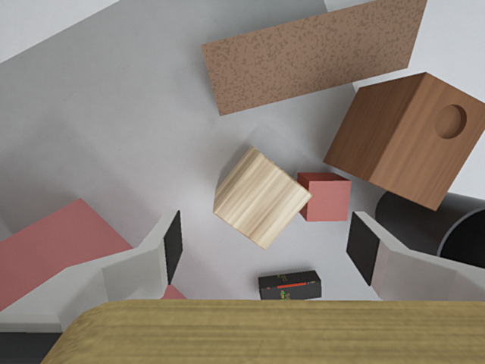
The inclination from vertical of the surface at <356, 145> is 0°.
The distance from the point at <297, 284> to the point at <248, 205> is 105 mm.
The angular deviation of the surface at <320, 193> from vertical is 90°.
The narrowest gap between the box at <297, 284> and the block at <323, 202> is 62 mm.
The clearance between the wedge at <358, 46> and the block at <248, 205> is 29 mm.
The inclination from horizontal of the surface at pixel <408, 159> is 0°.
